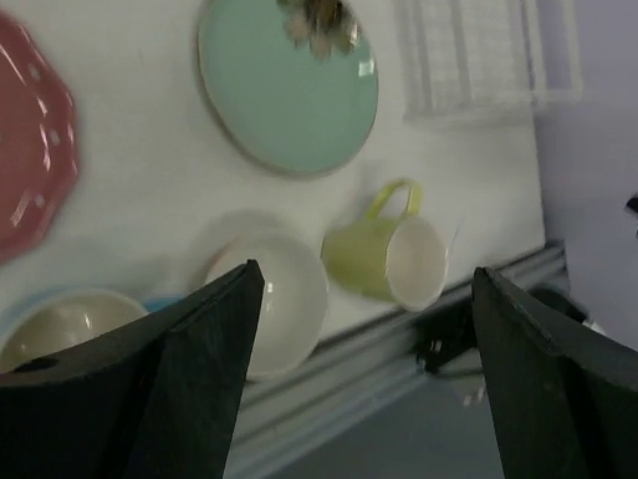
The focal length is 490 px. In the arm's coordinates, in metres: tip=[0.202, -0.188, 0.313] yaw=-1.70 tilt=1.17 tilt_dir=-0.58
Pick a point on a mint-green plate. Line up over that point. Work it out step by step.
Mint-green plate: pixel (300, 112)
Going straight down, the gripper lands at: (87, 263)
Error right in the image ≈ 0.181 m
Error up in the image ≈ 0.156 m
Image right, in the arm's axes = (cos(yaw), sin(yaw)) = (cos(-1.70), sin(-1.70)) = (-0.129, -0.992)
Image up, in the arm's axes = (-sin(yaw), cos(yaw)) = (0.992, -0.129)
Move = error right × image right + error up × image up = 0.181 × (-0.129, -0.992) + 0.156 × (0.992, -0.129) = (0.131, -0.200) m
Goal = tip + move = (0.202, -0.188) + (0.131, -0.200) = (0.333, -0.388) m
Distance to move = √(0.131² + (-0.200)²) = 0.239 m
Lined up before moving (within 0.02 m)? 0.239 ≥ 0.02, so no
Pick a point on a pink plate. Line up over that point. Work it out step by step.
Pink plate: pixel (31, 107)
Going straight down, the gripper lands at: (87, 263)
Error right in the image ≈ -0.044 m
Error up in the image ≈ 0.106 m
Image right, in the arm's axes = (cos(yaw), sin(yaw)) = (cos(-1.70), sin(-1.70)) = (-0.129, -0.992)
Image up, in the arm's axes = (-sin(yaw), cos(yaw)) = (0.992, -0.129)
Move = error right × image right + error up × image up = -0.044 × (-0.129, -0.992) + 0.106 × (0.992, -0.129) = (0.111, 0.030) m
Goal = tip + move = (0.202, -0.188) + (0.111, 0.030) = (0.313, -0.158) m
Distance to move = √(0.111² + 0.030²) = 0.115 m
Lined up before moving (within 0.02 m)? 0.115 ≥ 0.02, so no
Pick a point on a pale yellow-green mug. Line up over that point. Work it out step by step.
Pale yellow-green mug: pixel (374, 253)
Going straight down, the gripper lands at: (87, 263)
Error right in the image ≈ 0.198 m
Error up in the image ≈ 0.013 m
Image right, in the arm's axes = (cos(yaw), sin(yaw)) = (cos(-1.70), sin(-1.70)) = (-0.129, -0.992)
Image up, in the arm's axes = (-sin(yaw), cos(yaw)) = (0.992, -0.129)
Move = error right × image right + error up × image up = 0.198 × (-0.129, -0.992) + 0.013 × (0.992, -0.129) = (-0.013, -0.198) m
Goal = tip + move = (0.202, -0.188) + (-0.013, -0.198) = (0.189, -0.386) m
Distance to move = √((-0.013)² + (-0.198)²) = 0.198 m
Lined up before moving (within 0.02 m)? 0.198 ≥ 0.02, so no
